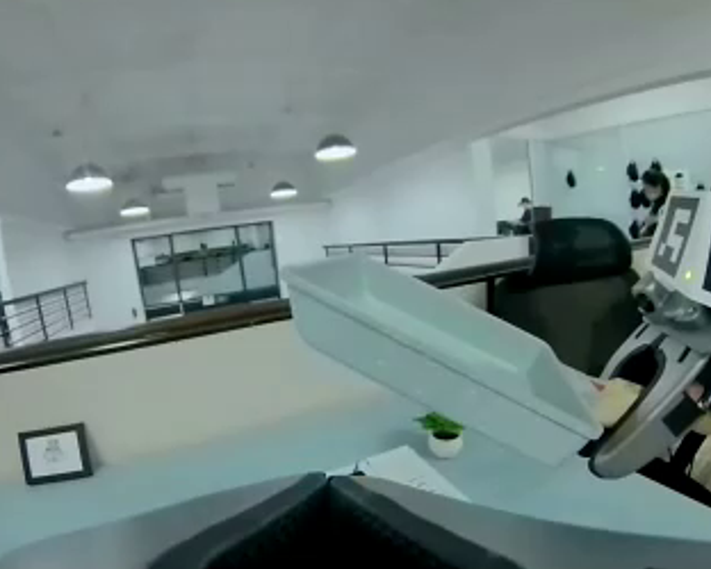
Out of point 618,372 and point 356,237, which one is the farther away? point 356,237
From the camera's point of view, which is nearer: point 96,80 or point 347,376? point 347,376
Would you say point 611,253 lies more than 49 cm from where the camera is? yes
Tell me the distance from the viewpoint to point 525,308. 88.1 cm
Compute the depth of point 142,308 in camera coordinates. 551.1 cm
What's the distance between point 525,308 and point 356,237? 548.5 cm
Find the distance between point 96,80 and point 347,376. 445.5 cm
